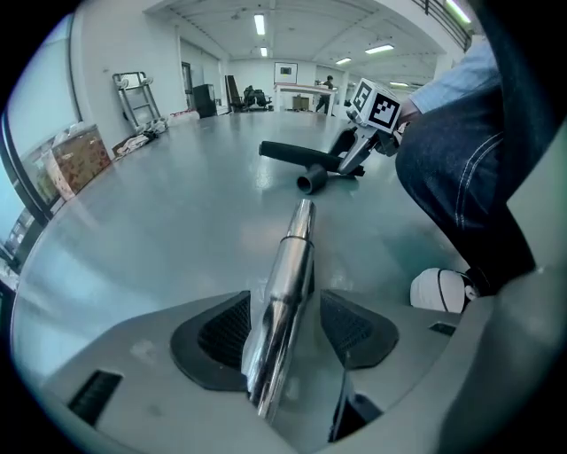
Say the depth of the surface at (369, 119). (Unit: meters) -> Approx. 0.180 m
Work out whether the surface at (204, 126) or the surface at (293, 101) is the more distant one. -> The surface at (293, 101)
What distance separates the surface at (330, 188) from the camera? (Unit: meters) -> Approx. 0.299 m
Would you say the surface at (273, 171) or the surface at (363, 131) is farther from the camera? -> The surface at (273, 171)
